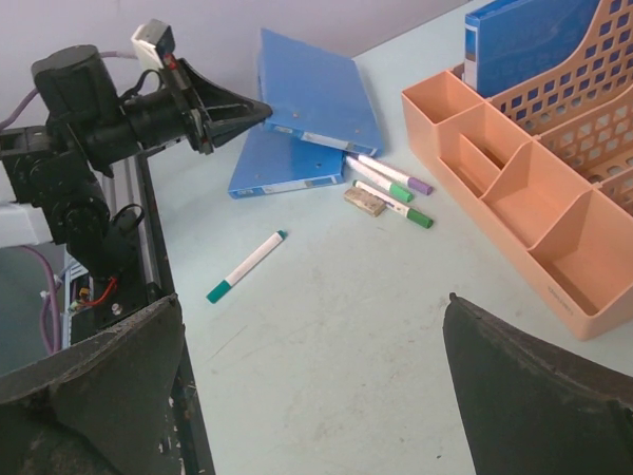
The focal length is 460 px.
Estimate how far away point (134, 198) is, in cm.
71.3
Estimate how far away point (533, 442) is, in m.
0.09
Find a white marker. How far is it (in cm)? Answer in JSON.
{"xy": [271, 243], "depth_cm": 56.4}
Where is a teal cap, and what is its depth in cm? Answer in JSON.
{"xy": [222, 289], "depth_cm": 54.2}
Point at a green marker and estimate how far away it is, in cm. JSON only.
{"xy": [358, 166], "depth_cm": 60.4}
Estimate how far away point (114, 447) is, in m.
0.10
